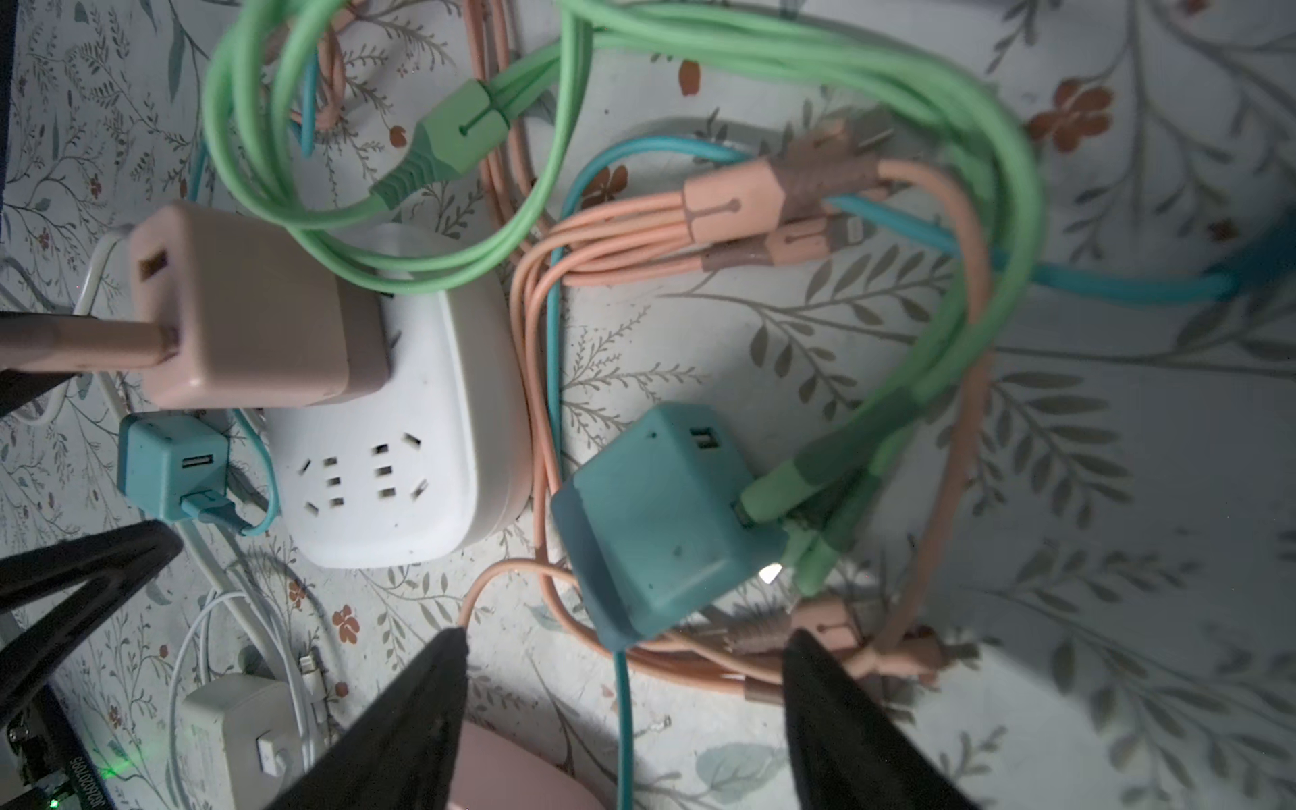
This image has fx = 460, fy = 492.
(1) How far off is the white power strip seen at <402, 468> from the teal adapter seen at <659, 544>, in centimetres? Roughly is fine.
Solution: 8
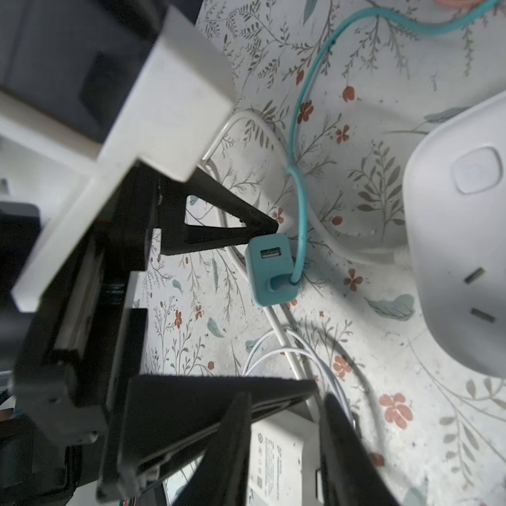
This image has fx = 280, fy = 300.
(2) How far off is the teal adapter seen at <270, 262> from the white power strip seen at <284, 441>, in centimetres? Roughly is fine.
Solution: 9
